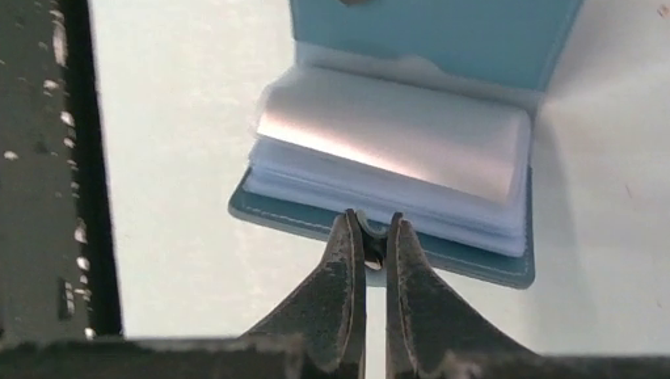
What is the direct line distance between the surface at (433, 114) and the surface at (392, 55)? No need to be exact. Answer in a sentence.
The distance from the surface at (433, 114) to the surface at (392, 55) is 0.03 m.
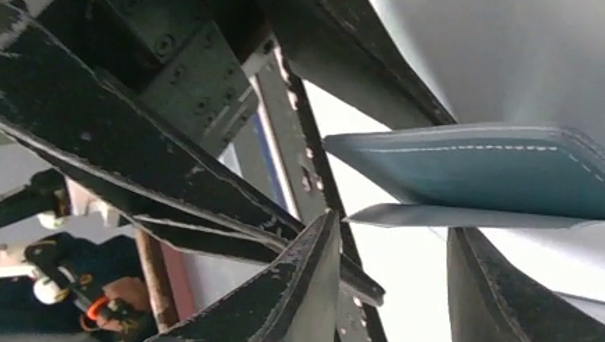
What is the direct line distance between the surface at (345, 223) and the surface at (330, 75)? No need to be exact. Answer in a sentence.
The distance from the surface at (345, 223) to the surface at (330, 75) is 0.12 m.
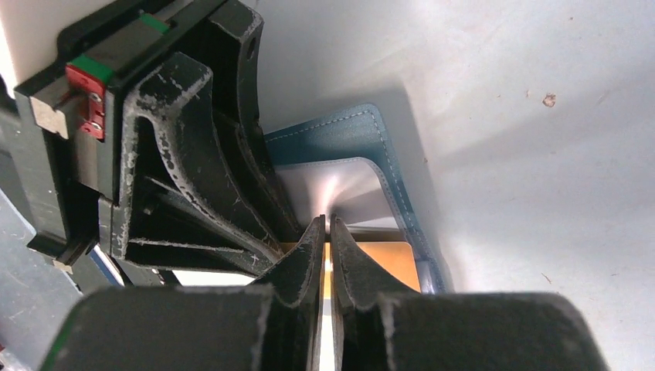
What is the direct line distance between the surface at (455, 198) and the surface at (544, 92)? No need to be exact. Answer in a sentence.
The distance from the surface at (455, 198) to the surface at (544, 92) is 0.05 m.
